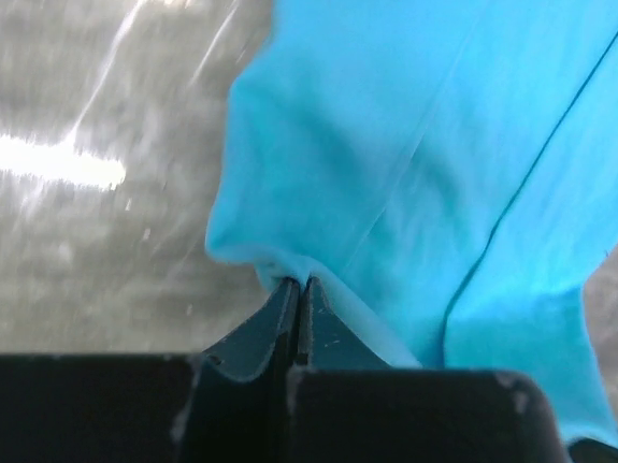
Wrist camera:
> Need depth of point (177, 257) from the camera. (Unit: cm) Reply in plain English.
The range from the camera to point (177, 257) is 19.8 centimeters.
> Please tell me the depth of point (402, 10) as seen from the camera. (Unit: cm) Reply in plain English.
From where the picture was taken, point (402, 10) is about 18.3 centimeters away.
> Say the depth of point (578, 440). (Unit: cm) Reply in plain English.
Point (578, 440) sits 20.2 centimeters from the camera.
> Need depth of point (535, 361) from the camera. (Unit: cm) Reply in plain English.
Point (535, 361) appears at a camera distance of 24.3 centimeters.
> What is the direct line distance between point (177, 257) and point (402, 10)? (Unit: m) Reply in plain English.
Point (177, 257) and point (402, 10) are 0.150 meters apart.
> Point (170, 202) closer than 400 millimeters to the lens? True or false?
True
